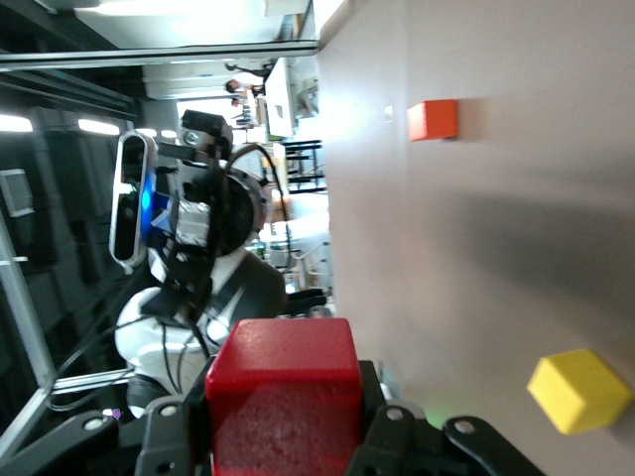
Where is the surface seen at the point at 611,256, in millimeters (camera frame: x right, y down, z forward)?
(247, 14, 322)

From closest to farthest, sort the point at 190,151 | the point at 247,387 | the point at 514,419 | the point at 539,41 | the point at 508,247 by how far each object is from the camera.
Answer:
1. the point at 247,387
2. the point at 190,151
3. the point at 539,41
4. the point at 508,247
5. the point at 514,419

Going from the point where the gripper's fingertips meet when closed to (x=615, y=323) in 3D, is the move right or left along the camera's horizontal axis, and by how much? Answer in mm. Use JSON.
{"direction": "right", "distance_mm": 264}

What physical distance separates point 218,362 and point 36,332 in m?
1.693

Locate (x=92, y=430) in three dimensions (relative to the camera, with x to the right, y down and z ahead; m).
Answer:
(-0.062, 0.052, 0.104)

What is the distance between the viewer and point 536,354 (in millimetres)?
428

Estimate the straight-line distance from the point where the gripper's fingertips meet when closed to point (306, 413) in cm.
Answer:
4.0

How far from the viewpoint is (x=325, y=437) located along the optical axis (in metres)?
0.125

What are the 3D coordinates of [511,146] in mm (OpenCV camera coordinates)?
(214, -105, 427)

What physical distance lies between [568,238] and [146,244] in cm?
39.4

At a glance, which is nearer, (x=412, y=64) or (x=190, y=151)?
(x=190, y=151)

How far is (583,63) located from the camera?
12.82 inches

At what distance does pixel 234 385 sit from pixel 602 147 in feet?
1.153

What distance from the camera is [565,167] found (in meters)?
0.359

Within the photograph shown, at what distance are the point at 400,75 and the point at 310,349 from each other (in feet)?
2.199

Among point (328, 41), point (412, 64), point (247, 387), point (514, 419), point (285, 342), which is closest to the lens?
point (247, 387)

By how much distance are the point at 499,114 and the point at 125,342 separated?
0.576m

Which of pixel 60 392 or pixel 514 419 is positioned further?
pixel 60 392

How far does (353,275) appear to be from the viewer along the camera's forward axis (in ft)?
4.045

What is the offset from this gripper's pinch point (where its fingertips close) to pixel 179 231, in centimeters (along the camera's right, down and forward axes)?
(-11.4, -6.7, 17.4)

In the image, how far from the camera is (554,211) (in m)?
0.379

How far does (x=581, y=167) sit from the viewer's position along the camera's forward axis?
340 millimetres

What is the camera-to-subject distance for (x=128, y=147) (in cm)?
33.3

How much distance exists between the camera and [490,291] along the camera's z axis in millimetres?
502

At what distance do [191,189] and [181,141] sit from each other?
45 mm

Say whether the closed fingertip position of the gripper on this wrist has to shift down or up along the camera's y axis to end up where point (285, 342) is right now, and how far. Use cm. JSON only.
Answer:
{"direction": "up", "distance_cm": 2.0}

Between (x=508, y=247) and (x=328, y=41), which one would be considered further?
(x=328, y=41)
